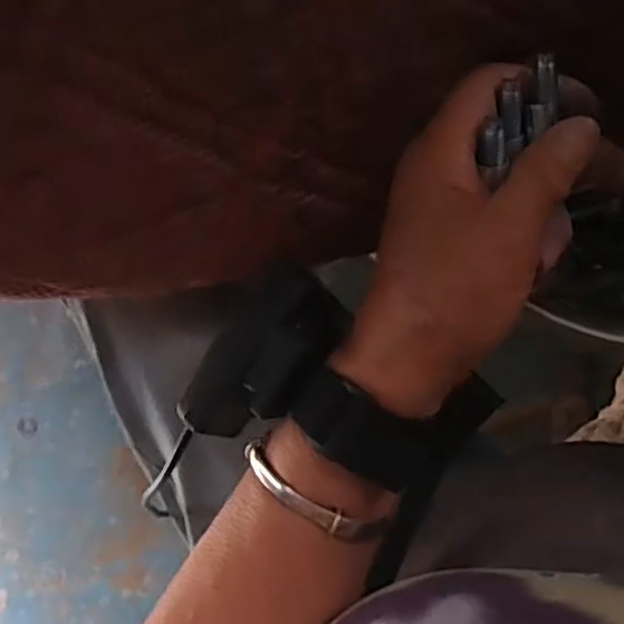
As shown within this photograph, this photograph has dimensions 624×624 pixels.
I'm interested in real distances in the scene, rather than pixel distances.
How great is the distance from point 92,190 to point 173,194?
32mm

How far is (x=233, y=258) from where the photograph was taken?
317mm

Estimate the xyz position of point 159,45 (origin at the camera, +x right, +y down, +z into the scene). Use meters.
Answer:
(-0.058, -0.101, 0.266)

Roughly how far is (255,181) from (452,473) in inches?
6.70

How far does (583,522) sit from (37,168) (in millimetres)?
255

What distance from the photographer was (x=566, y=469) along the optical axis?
0.315 meters

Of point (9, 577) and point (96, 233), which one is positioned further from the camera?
point (9, 577)

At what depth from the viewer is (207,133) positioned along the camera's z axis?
280 millimetres

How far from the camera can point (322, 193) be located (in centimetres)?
30.3

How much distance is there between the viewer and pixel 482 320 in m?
0.240

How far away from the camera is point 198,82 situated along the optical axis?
27.1 centimetres

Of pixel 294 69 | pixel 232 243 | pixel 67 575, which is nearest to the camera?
pixel 294 69

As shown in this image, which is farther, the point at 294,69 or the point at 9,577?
the point at 9,577

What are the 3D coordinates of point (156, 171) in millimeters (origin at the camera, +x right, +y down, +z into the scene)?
(-62, -56, 284)

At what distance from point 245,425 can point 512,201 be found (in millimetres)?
137

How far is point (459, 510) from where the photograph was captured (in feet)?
1.064

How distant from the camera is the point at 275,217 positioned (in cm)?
30.8

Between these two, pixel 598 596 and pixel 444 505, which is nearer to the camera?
pixel 598 596

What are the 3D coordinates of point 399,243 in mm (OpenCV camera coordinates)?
(31, -24, 253)

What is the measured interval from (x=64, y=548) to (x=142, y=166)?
0.677 meters

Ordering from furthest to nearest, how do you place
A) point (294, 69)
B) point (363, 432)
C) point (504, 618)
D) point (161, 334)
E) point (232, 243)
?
point (161, 334), point (232, 243), point (294, 69), point (363, 432), point (504, 618)

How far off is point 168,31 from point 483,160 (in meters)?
0.127

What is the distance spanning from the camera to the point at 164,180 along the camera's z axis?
11.32 inches
